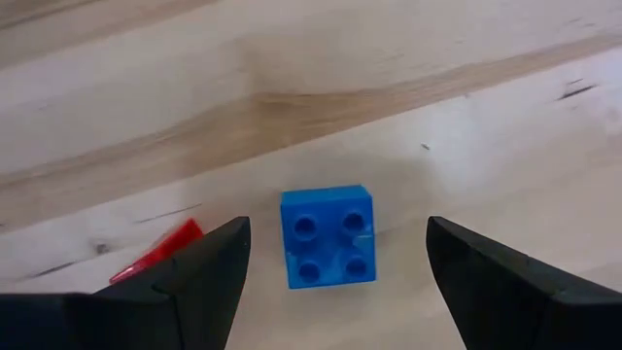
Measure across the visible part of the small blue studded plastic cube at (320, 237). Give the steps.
Actual size ≈ 3.1 cm
Edges: (282, 241), (374, 232)
Apparent size = √((374 − 282)² + (241 − 232)²) = 92 px
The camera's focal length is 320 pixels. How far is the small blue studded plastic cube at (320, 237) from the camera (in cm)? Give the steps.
Depth = focal length × actual size / apparent size = 320 × 3.1 / 92 = 10.8 cm
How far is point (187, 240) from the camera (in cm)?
12.0
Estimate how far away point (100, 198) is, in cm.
12.5
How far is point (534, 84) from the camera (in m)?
0.123
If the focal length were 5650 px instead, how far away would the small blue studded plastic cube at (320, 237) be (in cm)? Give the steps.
Depth = focal length × actual size / apparent size = 5650 × 3.1 / 92 = 190.4 cm
